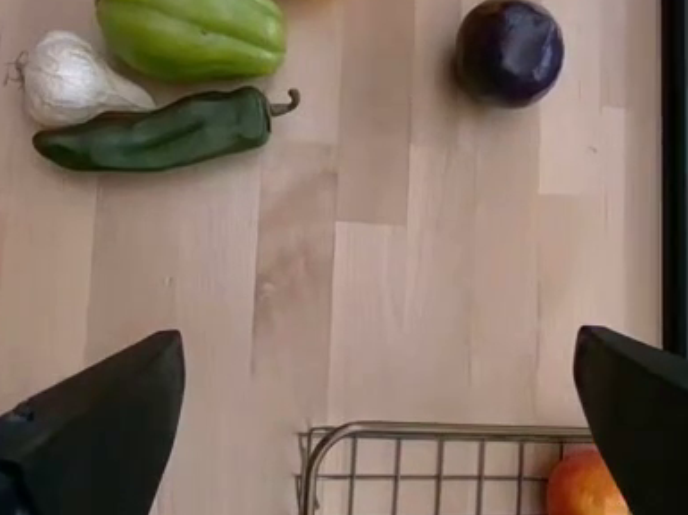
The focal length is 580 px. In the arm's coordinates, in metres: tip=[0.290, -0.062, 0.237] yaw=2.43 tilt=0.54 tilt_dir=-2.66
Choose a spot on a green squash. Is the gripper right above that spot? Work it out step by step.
Green squash: at (188, 13)
Where the gripper would land: (250, 354)
Error right in the image ≈ -0.042 m
Error up in the image ≈ 0.177 m
Image right, in the arm's axes = (cos(yaw), sin(yaw)) = (cos(2.43), sin(2.43)) = (-0.757, 0.653)
Image up, in the arm's axes = (-sin(yaw), cos(yaw)) = (-0.653, -0.757)
Move = error right × image right + error up × image up = -0.042 × (-0.757, 0.653) + 0.177 × (-0.653, -0.757) = (-0.084, -0.161) m
Goal = tip + move = (0.290, -0.062) + (-0.084, -0.161) = (0.206, -0.223) m
Distance to move = √((-0.084)² + (-0.161)²) = 0.182 m
Lined up (within 0.02 m)? 0.182 ≥ 0.02, so no
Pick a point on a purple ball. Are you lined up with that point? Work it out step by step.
Purple ball: at (508, 49)
Where the gripper would land: (250, 354)
Error right in the image ≈ 0.144 m
Error up in the image ≈ 0.180 m
Image right, in the arm's axes = (cos(yaw), sin(yaw)) = (cos(2.43), sin(2.43)) = (-0.757, 0.653)
Image up, in the arm's axes = (-sin(yaw), cos(yaw)) = (-0.653, -0.757)
Move = error right × image right + error up × image up = 0.144 × (-0.757, 0.653) + 0.180 × (-0.653, -0.757) = (-0.227, -0.042) m
Goal = tip + move = (0.290, -0.062) + (-0.227, -0.042) = (0.063, -0.104) m
Distance to move = √((-0.227)² + (-0.042)²) = 0.231 m
Lined up (within 0.02 m)? 0.231 ≥ 0.02, so no
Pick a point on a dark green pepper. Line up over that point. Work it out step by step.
Dark green pepper: at (159, 135)
Where the gripper would land: (250, 354)
Error right in the image ≈ -0.054 m
Error up in the image ≈ 0.117 m
Image right, in the arm's axes = (cos(yaw), sin(yaw)) = (cos(2.43), sin(2.43)) = (-0.757, 0.653)
Image up, in the arm's axes = (-sin(yaw), cos(yaw)) = (-0.653, -0.757)
Move = error right × image right + error up × image up = -0.054 × (-0.757, 0.653) + 0.117 × (-0.653, -0.757) = (-0.036, -0.124) m
Goal = tip + move = (0.290, -0.062) + (-0.036, -0.124) = (0.254, -0.186) m
Distance to move = √((-0.036)² + (-0.124)²) = 0.129 m
Lined up to begin with (within 0.02 m)? 0.129 ≥ 0.02, so no
